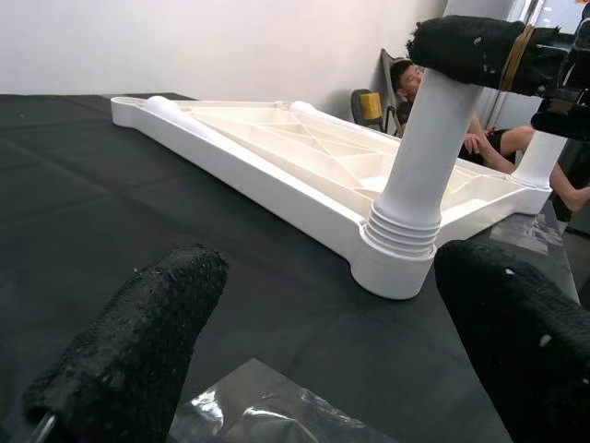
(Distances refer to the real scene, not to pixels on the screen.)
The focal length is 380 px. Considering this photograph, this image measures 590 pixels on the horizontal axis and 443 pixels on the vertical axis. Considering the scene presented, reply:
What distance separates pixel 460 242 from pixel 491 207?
1.284 ft

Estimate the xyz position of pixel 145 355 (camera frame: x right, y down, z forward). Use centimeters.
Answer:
(-2.5, 2.2, 6.2)

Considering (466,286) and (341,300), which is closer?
(466,286)

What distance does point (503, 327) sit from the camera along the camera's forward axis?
73 mm

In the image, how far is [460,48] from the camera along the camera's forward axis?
0.216 metres

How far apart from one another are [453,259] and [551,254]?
424mm

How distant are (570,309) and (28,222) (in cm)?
34.6

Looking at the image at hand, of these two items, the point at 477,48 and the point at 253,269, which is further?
the point at 253,269

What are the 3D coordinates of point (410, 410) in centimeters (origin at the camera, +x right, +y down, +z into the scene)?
(6.4, 10.5, 21.0)

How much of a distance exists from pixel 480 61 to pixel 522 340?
0.637ft

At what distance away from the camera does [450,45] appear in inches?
8.61

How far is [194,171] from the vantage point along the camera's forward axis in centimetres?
44.9

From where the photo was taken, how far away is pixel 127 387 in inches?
2.31

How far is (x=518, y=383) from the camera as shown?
0.068 m

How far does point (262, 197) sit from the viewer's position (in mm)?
389

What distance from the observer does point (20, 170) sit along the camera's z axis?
0.374 m

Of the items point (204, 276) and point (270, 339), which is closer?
point (204, 276)
